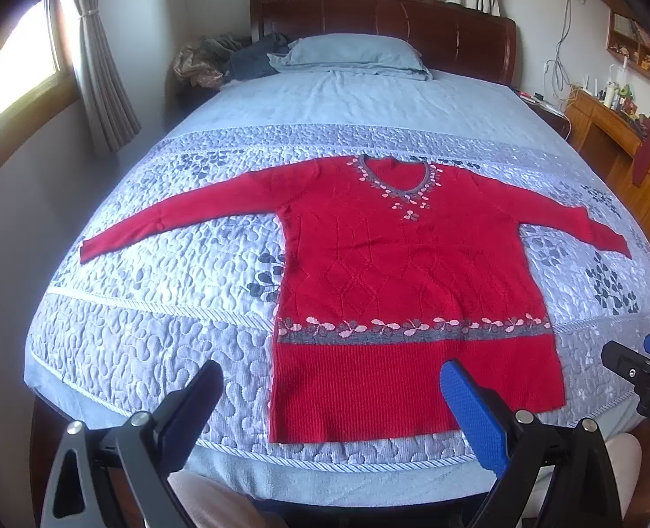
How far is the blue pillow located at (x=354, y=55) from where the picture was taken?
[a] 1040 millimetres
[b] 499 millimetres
[a] 1040 millimetres
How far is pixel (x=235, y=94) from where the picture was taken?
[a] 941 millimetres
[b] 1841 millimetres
[a] 941 millimetres
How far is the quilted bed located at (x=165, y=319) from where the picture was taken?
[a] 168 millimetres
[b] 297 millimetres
[b] 297 millimetres
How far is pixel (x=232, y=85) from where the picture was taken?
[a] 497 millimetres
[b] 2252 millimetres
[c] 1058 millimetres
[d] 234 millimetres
[c] 1058 millimetres
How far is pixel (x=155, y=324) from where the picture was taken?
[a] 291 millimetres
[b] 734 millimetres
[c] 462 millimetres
[a] 291 millimetres
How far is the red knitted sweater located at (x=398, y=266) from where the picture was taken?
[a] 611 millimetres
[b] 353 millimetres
[b] 353 millimetres
